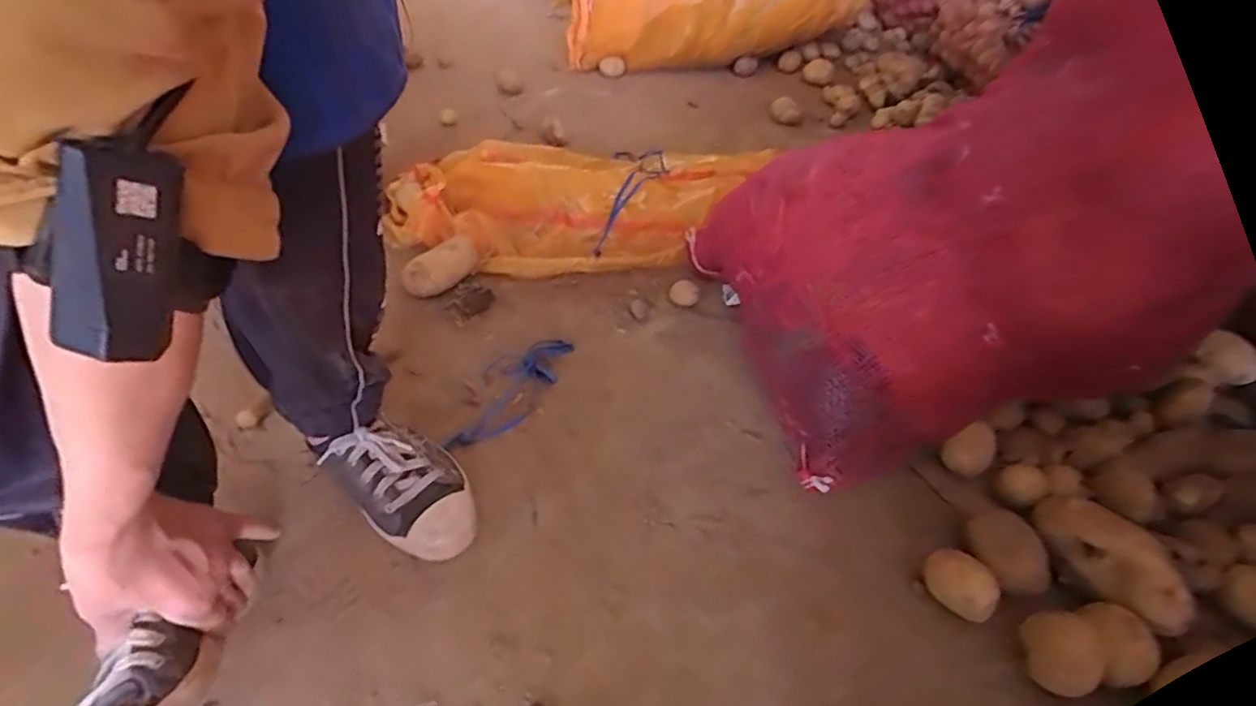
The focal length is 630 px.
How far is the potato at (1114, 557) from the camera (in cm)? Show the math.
Edges: (1032, 510), (1196, 614)
Actual size ≈ 16.9 cm
Size in pixels = sqrt((1196 - 1032)^2 + (614 - 510)^2) = 194 px
Depth = focal length * actual size / size in pixels = 630 * 16.9 / 194 = 54.9 cm
